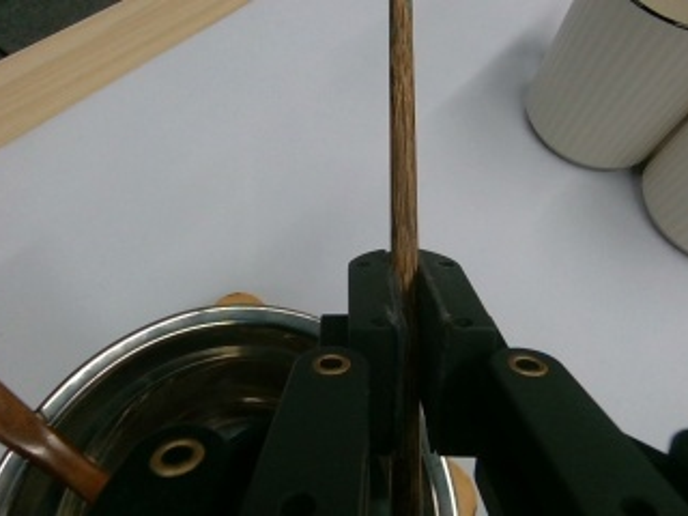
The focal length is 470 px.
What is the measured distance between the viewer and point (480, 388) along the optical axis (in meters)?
0.07

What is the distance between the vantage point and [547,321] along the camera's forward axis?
0.23 m

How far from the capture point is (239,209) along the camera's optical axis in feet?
0.80

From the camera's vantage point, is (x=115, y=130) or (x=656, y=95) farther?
(x=115, y=130)

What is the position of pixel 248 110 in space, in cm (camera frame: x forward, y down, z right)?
(27.9, -8.8, -5.7)

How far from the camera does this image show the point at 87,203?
9.45 inches

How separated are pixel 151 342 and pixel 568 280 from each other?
20.0cm

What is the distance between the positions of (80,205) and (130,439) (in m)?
0.13

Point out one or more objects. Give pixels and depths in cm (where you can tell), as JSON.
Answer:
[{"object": "thin wooden stick", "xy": [403, 140]}, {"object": "steel bowl", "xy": [134, 366], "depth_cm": 15.8}]

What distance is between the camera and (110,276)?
22.2 centimetres

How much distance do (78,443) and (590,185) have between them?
0.916ft

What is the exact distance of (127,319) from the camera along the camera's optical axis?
213 millimetres

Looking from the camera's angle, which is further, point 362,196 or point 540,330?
point 362,196

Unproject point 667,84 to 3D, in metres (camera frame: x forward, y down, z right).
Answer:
(0.216, -0.083, 0.155)

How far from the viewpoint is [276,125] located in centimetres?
27.5

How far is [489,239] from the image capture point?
248 millimetres

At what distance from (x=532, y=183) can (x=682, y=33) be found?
0.321ft

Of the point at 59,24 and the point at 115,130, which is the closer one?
the point at 115,130
